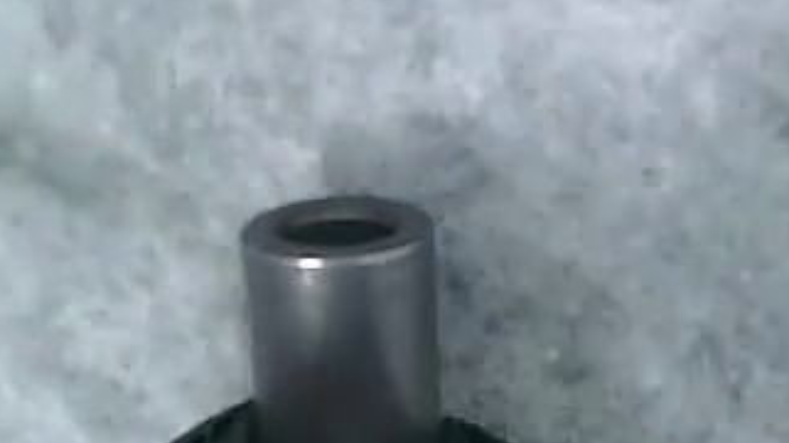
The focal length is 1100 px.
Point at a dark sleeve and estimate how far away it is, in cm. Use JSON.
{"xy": [340, 328], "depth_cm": 10.1}
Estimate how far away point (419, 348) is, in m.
0.105
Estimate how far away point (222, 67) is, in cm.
11.1
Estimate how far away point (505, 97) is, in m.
0.113
